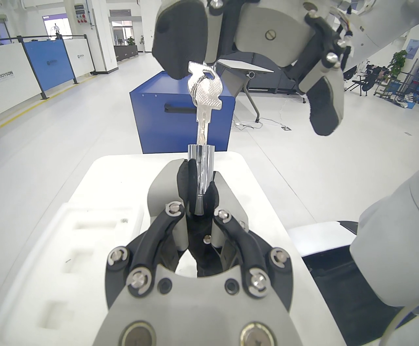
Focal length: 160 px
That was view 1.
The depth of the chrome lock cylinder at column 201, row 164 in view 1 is 0.112 m.
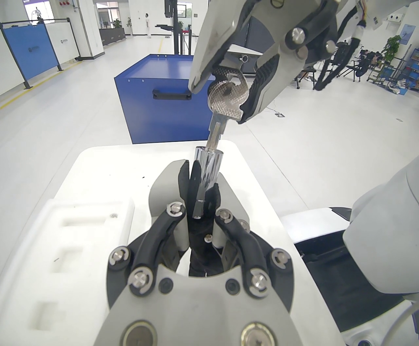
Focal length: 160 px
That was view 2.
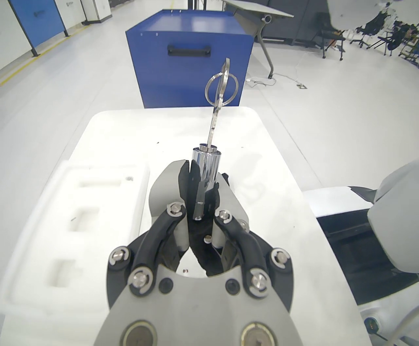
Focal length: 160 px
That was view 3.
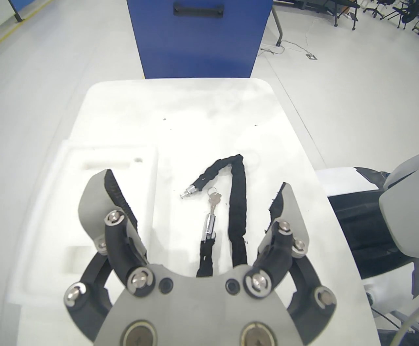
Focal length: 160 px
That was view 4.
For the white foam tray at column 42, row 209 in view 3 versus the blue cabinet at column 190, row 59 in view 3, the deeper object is the blue cabinet.
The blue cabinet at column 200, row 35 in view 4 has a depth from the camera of 0.465 m.
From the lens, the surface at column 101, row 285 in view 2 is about 0.258 m away.
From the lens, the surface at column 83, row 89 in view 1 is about 3.722 m away.
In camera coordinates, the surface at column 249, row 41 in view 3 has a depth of 0.477 m.
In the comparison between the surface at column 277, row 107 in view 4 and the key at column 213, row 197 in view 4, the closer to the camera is the key at column 213, row 197 in view 4.
